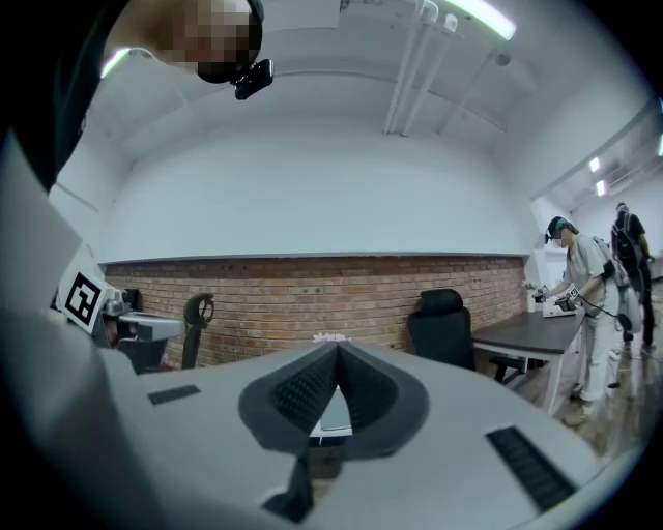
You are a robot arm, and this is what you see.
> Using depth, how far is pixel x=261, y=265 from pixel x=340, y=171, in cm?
96.2
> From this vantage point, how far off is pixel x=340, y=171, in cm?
116.3
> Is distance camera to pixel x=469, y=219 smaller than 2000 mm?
yes
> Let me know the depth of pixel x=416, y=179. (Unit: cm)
121.7
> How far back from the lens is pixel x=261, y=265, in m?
1.065
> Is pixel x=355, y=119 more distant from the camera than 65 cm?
yes
